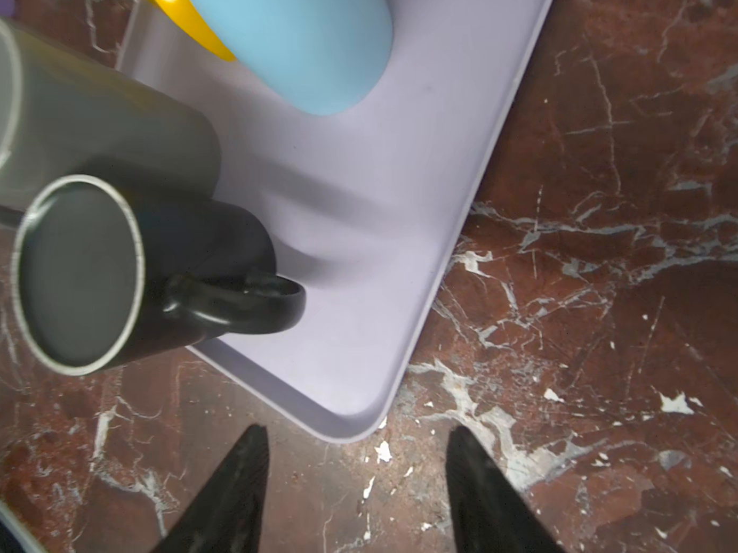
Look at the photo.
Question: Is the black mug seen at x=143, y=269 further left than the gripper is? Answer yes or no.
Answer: yes

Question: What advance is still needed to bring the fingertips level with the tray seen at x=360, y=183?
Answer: 14.2 centimeters

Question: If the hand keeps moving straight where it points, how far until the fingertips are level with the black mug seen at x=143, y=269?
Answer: 5.9 centimeters

